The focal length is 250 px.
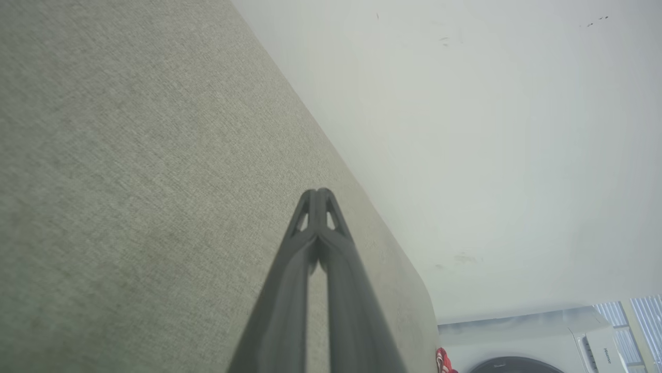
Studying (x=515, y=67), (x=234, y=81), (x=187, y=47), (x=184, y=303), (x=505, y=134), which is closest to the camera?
(x=184, y=303)

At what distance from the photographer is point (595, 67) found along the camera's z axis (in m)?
0.49

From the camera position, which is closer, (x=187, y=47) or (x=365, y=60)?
(x=187, y=47)

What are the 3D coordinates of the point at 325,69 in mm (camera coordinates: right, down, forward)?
(-9, -237, 554)

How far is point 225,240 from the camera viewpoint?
0.19m

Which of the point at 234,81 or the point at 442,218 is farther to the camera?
the point at 442,218

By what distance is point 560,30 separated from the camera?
46.3 cm

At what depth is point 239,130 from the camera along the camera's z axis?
242mm

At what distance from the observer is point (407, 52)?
1.695 ft

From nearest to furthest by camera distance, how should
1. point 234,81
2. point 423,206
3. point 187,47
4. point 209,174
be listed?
1. point 209,174
2. point 187,47
3. point 234,81
4. point 423,206

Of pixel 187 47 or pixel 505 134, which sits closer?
pixel 187 47

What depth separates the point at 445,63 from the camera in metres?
0.52

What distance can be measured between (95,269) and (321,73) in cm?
52.9

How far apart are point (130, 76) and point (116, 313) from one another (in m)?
0.15

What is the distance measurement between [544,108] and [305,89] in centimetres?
53.6

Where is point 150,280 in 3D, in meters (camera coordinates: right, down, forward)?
(-0.098, 0.056, 0.138)

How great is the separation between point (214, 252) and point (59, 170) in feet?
0.31

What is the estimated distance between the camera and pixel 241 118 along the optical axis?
251mm

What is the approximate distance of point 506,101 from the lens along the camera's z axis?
0.55 m

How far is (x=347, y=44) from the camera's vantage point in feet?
1.71

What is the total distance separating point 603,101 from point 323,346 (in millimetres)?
746

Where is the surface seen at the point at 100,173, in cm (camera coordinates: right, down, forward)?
(-12.3, -0.2, 13.3)

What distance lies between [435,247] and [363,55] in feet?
2.17
